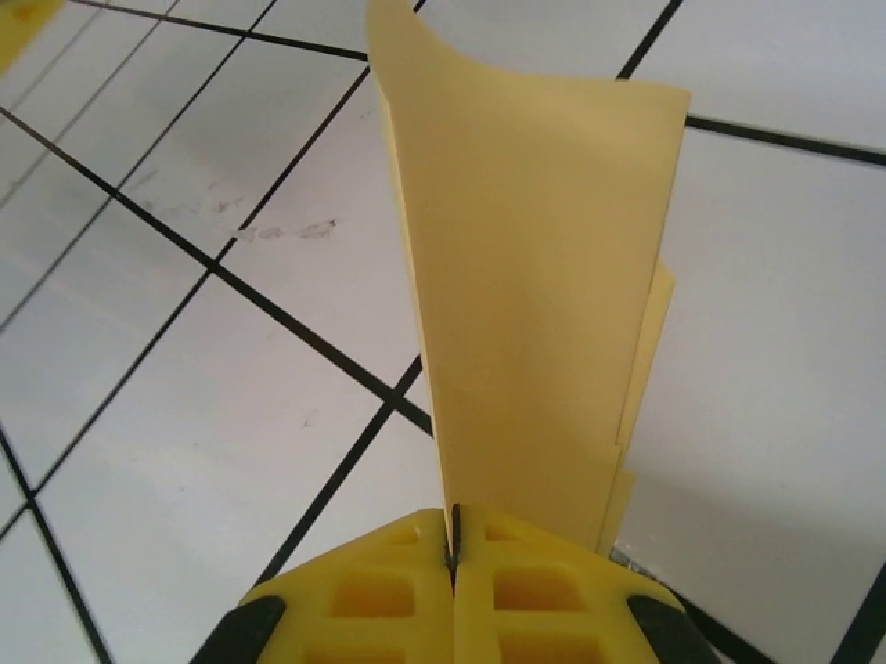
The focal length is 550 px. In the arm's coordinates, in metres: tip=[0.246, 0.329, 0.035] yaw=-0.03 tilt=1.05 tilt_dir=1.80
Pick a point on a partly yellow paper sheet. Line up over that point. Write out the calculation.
Partly yellow paper sheet: pixel (533, 179)
Where the gripper would land: (503, 558)
Offset right in the picture ≈ 0.018 m
Offset up in the picture ≈ 0.090 m
Picture right, in the arm's axes = (cos(yaw), sin(yaw)) = (cos(-0.03), sin(-0.03)) = (1.000, -0.030)
Picture up, in the arm's axes = (-sin(yaw), cos(yaw)) = (0.030, 1.000)
Move = offset right × picture right + offset up × picture up = 0.018 × (1.000, -0.030) + 0.090 × (0.030, 1.000) = (0.021, 0.089) m
Goal = tip + move = (0.246, 0.329) + (0.021, 0.089) = (0.267, 0.418) m
Length of the move = √(0.021² + 0.089²) = 0.091 m
Lined up already (within 0.02 m)? 0.091 ≥ 0.02, so no
